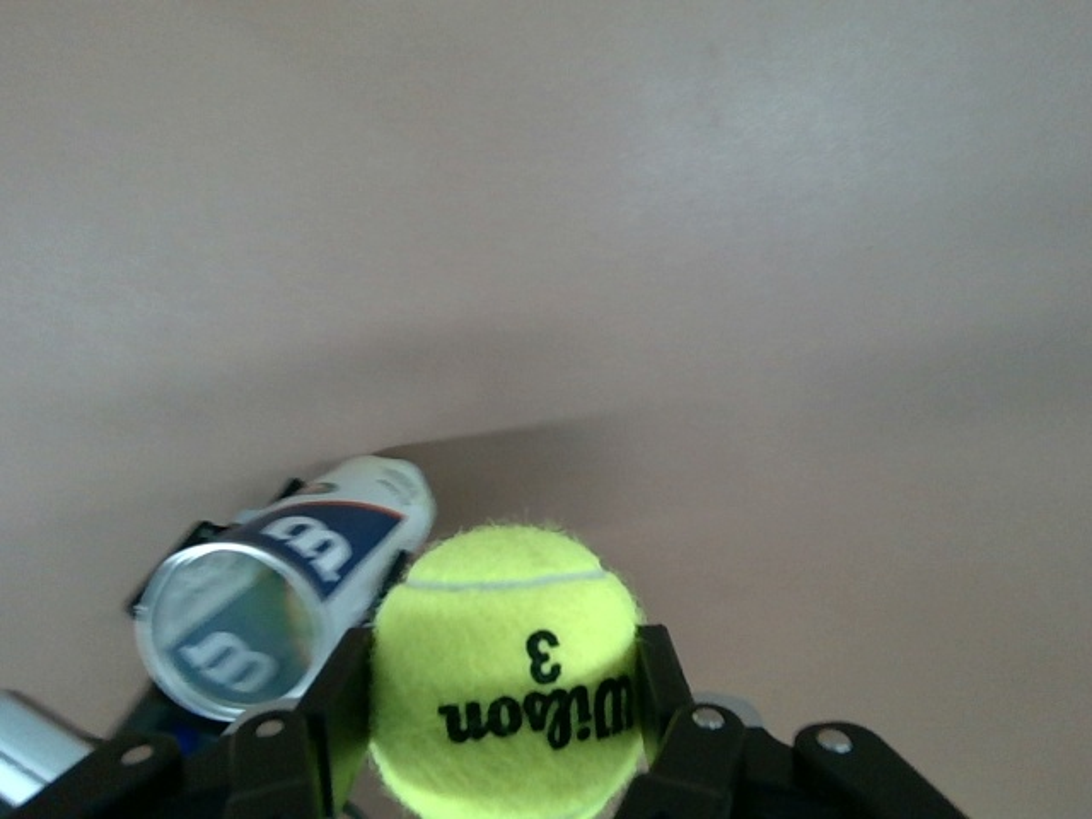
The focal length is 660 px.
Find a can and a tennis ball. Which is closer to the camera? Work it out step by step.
Can: pixel (244, 613), depth: about 30.1 cm
Tennis ball: pixel (505, 647), depth: about 12.7 cm
Depths: 12.7 < 30.1
Closer to the camera: tennis ball
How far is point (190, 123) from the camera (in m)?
0.410
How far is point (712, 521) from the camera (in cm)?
46.6
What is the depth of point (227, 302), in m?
0.437
